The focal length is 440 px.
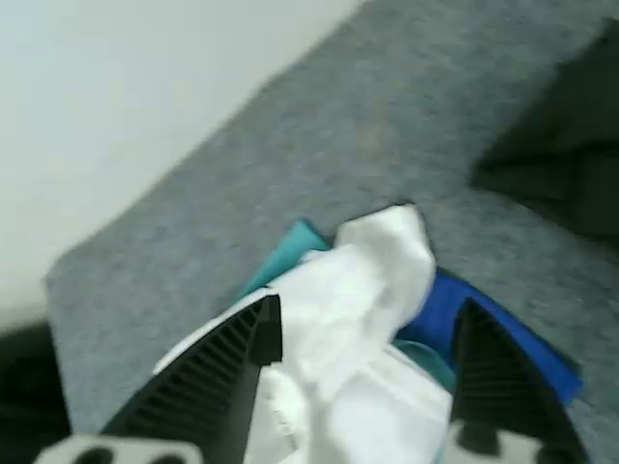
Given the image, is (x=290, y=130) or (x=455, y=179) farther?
(x=290, y=130)

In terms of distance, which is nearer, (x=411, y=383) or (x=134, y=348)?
(x=411, y=383)

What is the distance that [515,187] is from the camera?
29.5cm

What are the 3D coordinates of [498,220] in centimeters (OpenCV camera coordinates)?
(13.2, -0.8, 30.2)

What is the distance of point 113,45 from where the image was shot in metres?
0.336

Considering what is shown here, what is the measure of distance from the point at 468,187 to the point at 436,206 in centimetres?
2.6

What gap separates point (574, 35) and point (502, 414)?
0.308m

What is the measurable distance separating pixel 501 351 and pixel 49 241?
1.755ft

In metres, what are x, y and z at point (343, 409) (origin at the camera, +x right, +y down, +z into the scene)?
(0.022, 0.106, 0.263)

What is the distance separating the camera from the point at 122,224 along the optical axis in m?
0.502

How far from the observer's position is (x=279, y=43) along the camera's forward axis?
1.290 ft

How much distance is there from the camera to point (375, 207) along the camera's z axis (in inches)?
13.71

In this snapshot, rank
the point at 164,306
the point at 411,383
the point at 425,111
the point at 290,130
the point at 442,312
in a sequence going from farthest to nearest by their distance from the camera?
the point at 164,306 > the point at 290,130 > the point at 425,111 > the point at 442,312 > the point at 411,383

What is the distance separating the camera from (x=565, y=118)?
0.950 ft

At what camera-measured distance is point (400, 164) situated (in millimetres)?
344

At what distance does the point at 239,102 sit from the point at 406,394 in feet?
1.031

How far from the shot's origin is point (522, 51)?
312 millimetres

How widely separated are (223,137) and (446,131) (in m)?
0.223

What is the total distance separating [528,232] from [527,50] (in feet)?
0.428

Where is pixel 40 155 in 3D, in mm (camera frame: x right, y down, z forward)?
(-243, -71, 399)

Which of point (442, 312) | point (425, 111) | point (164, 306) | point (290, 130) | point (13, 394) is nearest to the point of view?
point (442, 312)

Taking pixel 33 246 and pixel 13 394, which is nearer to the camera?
pixel 33 246

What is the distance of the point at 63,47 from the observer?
0.322 metres
